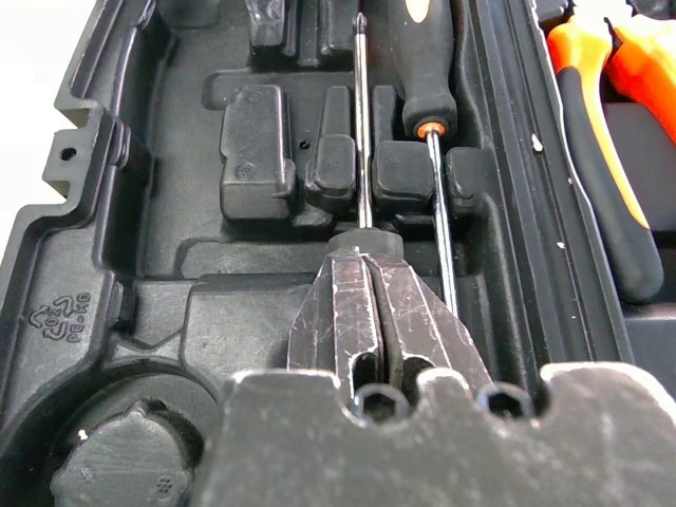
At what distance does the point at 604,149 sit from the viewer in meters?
0.122

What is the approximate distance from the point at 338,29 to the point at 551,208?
10.6 cm

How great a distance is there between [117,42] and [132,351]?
0.369 ft

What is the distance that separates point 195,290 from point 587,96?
13.3 centimetres

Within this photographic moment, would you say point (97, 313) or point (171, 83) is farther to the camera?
point (171, 83)

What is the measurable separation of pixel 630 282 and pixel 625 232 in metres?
0.014

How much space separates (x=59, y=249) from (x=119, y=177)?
0.028 m

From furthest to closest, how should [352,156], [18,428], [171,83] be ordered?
[171,83], [352,156], [18,428]

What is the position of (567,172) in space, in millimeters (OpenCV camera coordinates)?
(67, -23, 118)

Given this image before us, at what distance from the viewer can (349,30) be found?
0.163 m

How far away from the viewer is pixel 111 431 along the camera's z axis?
0.327 ft

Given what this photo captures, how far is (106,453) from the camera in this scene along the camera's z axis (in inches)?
3.84

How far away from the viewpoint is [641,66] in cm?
13.8

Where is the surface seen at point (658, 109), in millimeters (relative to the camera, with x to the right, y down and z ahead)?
(107, -47, 136)

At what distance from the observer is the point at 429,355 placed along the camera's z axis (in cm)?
6.2

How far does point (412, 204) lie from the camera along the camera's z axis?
0.123 metres

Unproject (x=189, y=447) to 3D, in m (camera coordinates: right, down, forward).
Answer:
(-0.034, 0.047, 0.100)

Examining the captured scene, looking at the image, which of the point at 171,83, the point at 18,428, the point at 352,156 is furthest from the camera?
the point at 171,83

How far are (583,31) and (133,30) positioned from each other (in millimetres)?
160

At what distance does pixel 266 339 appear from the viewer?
104 millimetres

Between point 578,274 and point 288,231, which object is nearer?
point 578,274

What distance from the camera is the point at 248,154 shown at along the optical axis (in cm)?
12.8

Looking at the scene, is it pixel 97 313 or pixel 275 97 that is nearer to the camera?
pixel 97 313
